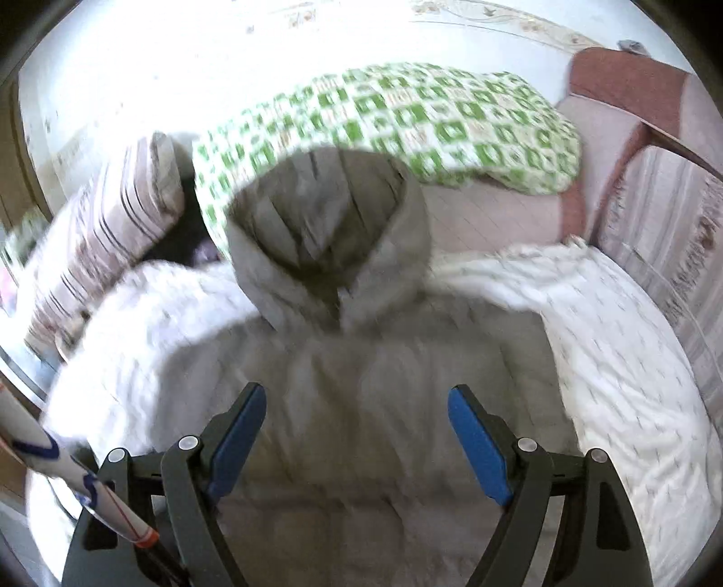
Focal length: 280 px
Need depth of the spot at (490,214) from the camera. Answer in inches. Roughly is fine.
approx. 17 in
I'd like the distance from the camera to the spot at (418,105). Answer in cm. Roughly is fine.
approx. 31 cm
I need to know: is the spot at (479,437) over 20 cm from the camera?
no
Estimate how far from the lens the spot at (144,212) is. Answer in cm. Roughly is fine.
approx. 43 cm
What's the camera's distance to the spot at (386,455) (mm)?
approx. 216 mm
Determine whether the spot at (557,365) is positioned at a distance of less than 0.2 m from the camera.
no
